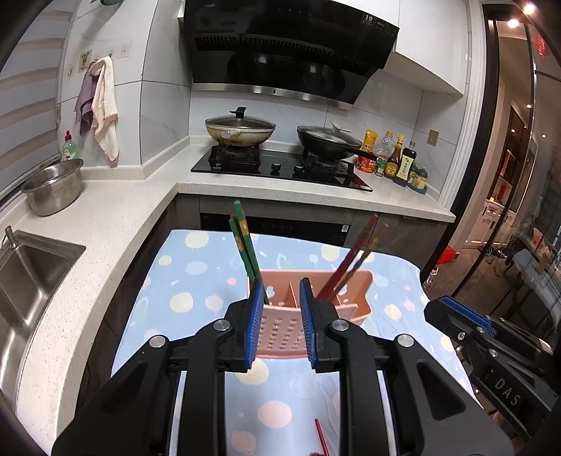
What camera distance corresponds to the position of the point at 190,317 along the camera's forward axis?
1.102ft

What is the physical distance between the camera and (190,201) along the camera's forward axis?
720mm

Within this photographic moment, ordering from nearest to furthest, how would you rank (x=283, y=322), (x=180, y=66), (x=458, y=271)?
(x=283, y=322)
(x=180, y=66)
(x=458, y=271)

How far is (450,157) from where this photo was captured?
88.6 centimetres

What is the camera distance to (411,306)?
0.436m

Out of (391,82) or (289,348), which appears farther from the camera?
(391,82)

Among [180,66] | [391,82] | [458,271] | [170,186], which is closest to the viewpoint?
[170,186]

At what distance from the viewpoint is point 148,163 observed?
2.141ft

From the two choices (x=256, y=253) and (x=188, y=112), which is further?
(x=188, y=112)

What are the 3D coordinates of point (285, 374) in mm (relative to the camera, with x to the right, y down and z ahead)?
(7, 231, 283)

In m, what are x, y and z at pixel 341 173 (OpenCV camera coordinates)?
(0.285, -0.258, 0.971)

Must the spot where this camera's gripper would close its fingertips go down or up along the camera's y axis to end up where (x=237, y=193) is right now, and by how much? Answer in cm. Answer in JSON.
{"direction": "up", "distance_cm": 15.2}

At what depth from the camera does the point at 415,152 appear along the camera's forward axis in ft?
3.220

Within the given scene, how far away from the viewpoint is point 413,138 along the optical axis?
120.7cm

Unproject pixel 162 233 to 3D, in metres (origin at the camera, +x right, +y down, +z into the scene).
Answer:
(-0.354, 0.018, 0.578)

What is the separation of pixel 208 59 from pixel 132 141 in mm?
579

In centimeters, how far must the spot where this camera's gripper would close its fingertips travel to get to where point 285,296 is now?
18.9

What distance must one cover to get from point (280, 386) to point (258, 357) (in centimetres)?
6.2

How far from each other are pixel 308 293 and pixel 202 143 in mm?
1254

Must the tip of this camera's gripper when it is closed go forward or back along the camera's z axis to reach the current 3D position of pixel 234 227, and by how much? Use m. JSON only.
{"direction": "forward", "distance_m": 0.109}

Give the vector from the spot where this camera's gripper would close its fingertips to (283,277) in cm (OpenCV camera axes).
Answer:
(0.4, 3.3, 16.0)

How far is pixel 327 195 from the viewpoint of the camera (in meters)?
0.755

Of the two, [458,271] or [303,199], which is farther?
[458,271]

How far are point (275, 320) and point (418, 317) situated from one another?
38.6 cm

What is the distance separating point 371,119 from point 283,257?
3.715ft

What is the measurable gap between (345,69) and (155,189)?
1.009m

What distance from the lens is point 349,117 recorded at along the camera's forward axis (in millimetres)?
1139
